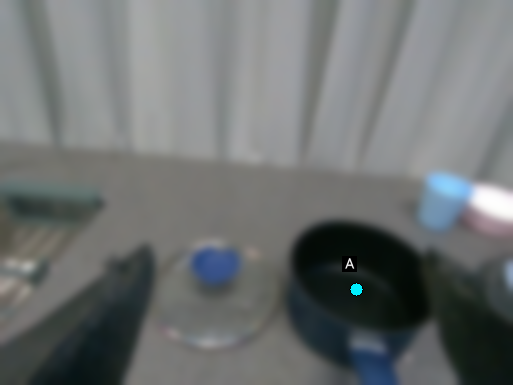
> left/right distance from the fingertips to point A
126 mm to the right
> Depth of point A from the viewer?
About 433 mm
